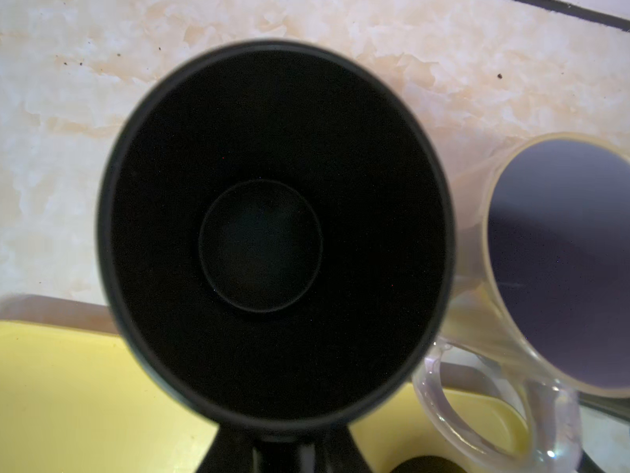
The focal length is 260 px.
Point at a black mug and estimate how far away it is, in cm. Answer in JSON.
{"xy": [314, 274], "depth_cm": 14.8}
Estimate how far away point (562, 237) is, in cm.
13.2
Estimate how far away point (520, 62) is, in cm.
25.1
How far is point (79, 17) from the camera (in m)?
0.216
